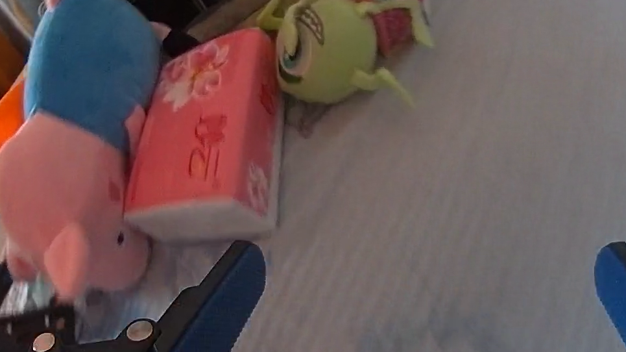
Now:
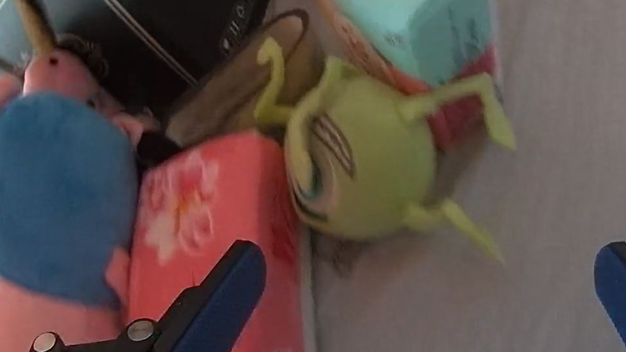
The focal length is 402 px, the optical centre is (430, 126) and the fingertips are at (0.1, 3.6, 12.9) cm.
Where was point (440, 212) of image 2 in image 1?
[377, 75]
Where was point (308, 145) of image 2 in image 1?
[295, 27]
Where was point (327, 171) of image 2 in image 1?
[306, 41]
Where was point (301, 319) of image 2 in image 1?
[271, 154]
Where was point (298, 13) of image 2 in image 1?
out of view
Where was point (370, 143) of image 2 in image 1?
[335, 24]
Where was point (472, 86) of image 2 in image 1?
[405, 3]
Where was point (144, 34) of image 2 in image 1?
out of view
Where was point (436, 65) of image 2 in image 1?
out of view
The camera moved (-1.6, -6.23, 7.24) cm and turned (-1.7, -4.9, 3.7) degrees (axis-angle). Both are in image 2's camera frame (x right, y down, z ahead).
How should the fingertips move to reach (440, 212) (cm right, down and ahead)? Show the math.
Same point in image 1: (377, 75)
Lens distortion: small
Corrected for the turn = (377, 75) rotated by (1.7, 4.9, -3.7) degrees = (408, 66)
Parallax in y = 66 - 212 = -146 px
Pixels from centre = 66 - 126 = -60 px
Depth = (focal length * move down - pixels from centre * move ahead) / parallax = (402 * (-6.23) - (-60) * 7.24) / (-146) = (-2504.46 - (-434.4)) / (-146) = -2070.06 / (-146) = 14.2 cm
Right of the camera = (x - centre x) * depth / focal length = (440 - 430) * 14.2 / 402 = 0.4 cm
Down from the camera = (y - centre y) * depth / focal length = (212 - 126) * 14.2 / 402 = 3.0 cm
From the fingertips = (right, down, depth) - fingertips = (0.4, 3.0, 14.2) - (0.1, 3.6, 12.9) = (0.3, -0.6, 1.3) cm
Between the fingers? maybe
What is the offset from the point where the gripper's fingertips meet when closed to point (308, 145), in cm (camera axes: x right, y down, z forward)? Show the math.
Same point in image 1: (295, 27)
Lens distortion: too large to triangulate
Depth: about 13.6 cm
Right of the camera: about -4.3 cm
Down from the camera: about 0.7 cm
From the fingertips = (right, down, depth) - fingertips = (-4.3, 0.7, 13.6) - (0.1, 3.6, 12.9) = (-4.4, -2.9, 0.7) cm
Between the fingers? no
